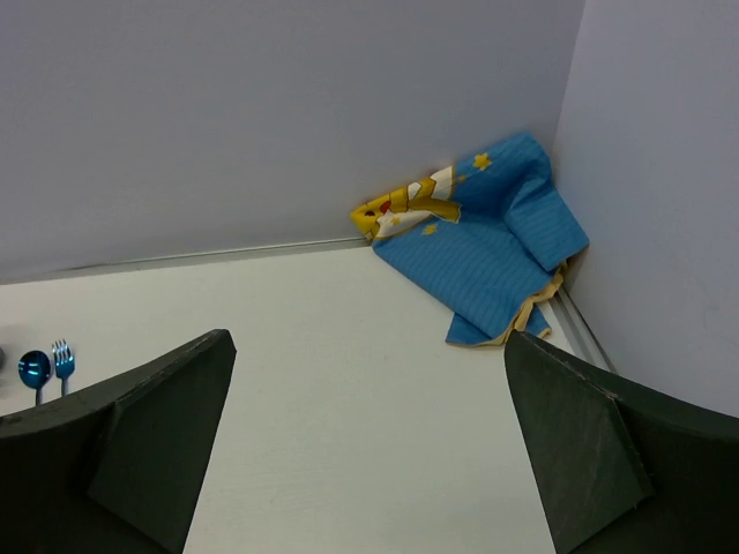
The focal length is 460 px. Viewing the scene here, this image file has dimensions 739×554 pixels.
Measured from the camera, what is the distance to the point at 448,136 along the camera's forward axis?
2.273ft

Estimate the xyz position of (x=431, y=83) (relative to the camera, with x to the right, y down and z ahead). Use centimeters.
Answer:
(9.2, -26.9, 63.5)

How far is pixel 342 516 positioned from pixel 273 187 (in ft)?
1.604

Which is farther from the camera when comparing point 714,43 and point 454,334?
point 454,334

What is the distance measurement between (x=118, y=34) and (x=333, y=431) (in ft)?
1.811

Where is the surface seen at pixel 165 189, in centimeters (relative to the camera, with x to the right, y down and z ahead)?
(-31.7, -13.6, 71.9)

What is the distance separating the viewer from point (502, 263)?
0.699 m

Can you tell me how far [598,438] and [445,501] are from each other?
430mm

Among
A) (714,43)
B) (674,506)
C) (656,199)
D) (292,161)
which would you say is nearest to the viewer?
(674,506)

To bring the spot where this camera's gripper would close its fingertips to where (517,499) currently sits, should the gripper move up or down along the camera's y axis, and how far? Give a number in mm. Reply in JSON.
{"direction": "down", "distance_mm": 208}

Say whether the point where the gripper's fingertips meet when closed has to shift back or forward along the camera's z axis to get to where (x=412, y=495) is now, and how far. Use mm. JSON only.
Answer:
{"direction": "forward", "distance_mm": 323}

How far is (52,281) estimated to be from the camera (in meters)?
0.767

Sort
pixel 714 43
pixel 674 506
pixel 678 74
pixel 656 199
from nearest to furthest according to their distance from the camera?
1. pixel 674 506
2. pixel 714 43
3. pixel 678 74
4. pixel 656 199

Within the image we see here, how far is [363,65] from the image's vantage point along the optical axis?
24.01 inches

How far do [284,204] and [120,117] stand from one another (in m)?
0.265

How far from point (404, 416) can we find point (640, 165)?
396mm

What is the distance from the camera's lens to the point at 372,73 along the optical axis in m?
0.618

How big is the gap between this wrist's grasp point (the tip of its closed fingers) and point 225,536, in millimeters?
414

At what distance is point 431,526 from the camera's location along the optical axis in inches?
17.62

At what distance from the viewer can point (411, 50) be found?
600mm

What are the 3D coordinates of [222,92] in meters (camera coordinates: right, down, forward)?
(-0.196, -0.250, 0.619)

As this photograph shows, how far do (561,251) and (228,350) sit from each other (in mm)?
619

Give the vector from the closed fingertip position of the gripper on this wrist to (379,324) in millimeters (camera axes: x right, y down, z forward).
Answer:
(19, 49, 497)

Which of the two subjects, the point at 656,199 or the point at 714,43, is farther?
the point at 656,199

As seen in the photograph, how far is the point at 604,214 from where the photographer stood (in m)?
0.596

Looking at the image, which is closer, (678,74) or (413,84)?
(678,74)

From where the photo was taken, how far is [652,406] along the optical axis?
81 mm
